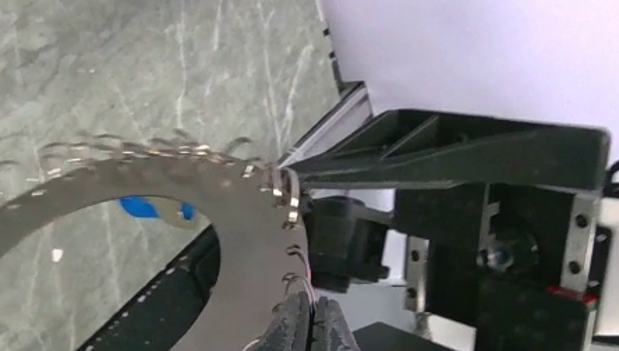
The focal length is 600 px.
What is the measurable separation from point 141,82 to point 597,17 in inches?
18.43

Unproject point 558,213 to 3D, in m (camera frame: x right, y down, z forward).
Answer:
(0.105, 0.016, 0.248)

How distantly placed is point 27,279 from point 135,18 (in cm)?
22.3

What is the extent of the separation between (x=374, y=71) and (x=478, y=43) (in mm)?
147

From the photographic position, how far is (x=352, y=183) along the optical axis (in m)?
0.23

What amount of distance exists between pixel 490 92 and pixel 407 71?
0.11m

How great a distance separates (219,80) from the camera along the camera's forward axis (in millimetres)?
593

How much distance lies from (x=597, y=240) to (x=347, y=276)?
0.33 m

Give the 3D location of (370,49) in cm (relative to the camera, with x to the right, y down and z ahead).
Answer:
(8.0, -16.1, 79.4)

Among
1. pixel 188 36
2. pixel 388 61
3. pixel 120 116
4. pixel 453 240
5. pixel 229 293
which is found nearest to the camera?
pixel 229 293

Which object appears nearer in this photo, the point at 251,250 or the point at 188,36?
the point at 251,250

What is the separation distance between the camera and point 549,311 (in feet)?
0.79

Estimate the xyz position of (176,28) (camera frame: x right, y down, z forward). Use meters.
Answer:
(-0.115, -0.127, 0.546)

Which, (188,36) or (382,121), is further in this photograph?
(188,36)

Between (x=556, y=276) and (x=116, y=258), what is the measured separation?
1.178 ft

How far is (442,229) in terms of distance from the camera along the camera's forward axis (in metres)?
0.27

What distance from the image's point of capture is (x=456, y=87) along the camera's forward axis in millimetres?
761

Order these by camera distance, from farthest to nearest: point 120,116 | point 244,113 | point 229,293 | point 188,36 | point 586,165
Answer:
point 244,113
point 188,36
point 120,116
point 586,165
point 229,293

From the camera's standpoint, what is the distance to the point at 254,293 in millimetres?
170

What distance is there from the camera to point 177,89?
549mm

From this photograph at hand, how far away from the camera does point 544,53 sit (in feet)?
2.24

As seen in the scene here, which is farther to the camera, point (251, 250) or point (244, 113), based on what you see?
point (244, 113)

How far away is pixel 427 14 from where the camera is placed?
0.73m
